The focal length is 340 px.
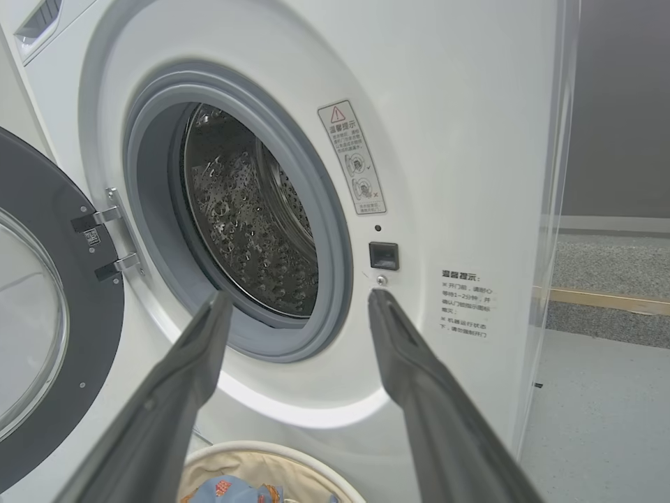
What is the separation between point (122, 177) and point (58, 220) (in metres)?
0.093

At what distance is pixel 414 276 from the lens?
0.848 ft

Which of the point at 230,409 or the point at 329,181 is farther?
the point at 230,409

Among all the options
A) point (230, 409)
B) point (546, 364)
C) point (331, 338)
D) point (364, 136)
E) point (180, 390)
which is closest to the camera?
point (180, 390)

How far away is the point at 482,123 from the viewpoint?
18.5 cm

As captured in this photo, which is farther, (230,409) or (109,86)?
(230,409)

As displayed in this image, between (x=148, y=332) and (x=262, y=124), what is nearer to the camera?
(x=262, y=124)

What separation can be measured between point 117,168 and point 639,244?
116.4 cm

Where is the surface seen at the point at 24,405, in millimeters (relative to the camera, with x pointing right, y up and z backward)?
(-374, -187, -367)

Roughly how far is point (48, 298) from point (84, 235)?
0.298ft

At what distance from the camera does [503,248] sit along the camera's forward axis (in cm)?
20.7

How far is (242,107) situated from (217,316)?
0.231 m

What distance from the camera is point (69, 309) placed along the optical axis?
40.6 centimetres

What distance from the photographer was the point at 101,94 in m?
0.368

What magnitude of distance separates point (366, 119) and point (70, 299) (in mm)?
430

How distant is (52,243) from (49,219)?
0.099ft

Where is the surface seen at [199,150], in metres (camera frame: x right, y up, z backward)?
(-0.196, 0.146, -0.474)

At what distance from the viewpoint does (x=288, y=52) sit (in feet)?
0.776

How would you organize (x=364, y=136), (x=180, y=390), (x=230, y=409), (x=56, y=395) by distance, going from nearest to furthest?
(x=180, y=390) → (x=364, y=136) → (x=56, y=395) → (x=230, y=409)

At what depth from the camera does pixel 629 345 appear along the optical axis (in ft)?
2.602

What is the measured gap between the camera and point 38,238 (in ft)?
1.197

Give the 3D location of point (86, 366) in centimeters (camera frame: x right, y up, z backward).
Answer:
(-34.2, -15.9, -43.5)

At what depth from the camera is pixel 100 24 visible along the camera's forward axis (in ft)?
0.998
